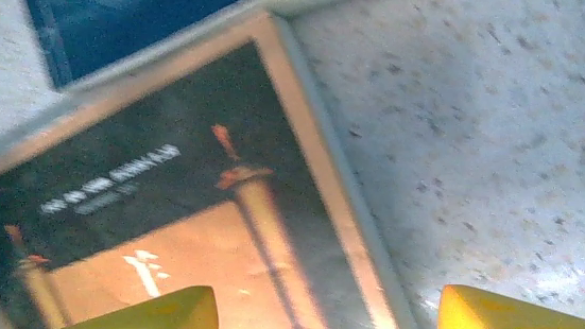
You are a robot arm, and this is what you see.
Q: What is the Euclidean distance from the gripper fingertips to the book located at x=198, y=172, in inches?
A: 2.2in in a straight line.
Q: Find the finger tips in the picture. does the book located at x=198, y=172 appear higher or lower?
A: In the picture, the book located at x=198, y=172 appears higher than the finger tips.
